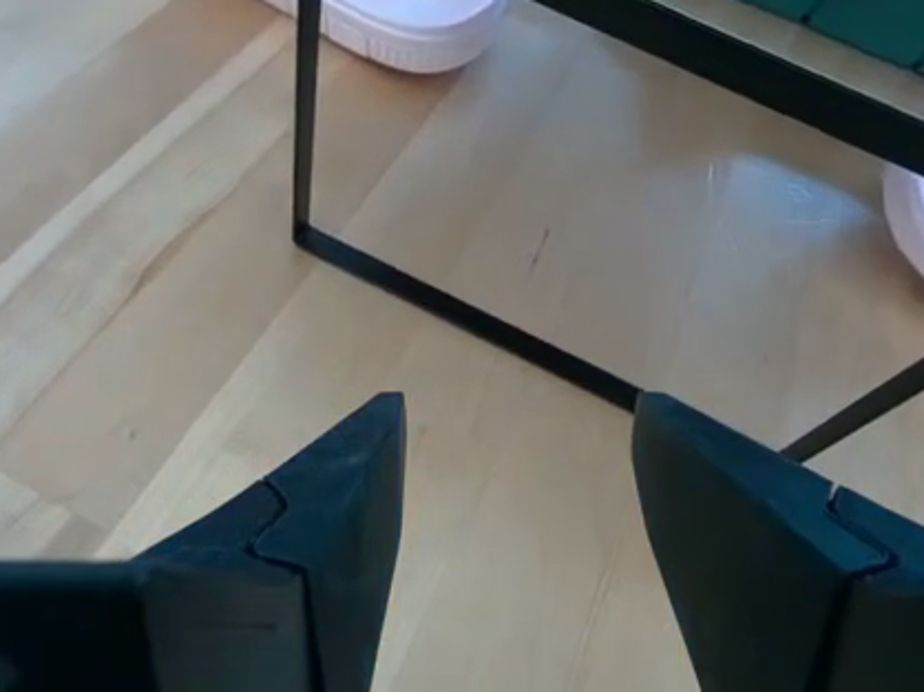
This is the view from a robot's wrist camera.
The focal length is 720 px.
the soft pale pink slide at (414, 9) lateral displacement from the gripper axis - left: 2.2 cm
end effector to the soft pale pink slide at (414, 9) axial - 27.2 cm
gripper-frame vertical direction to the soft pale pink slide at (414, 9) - up
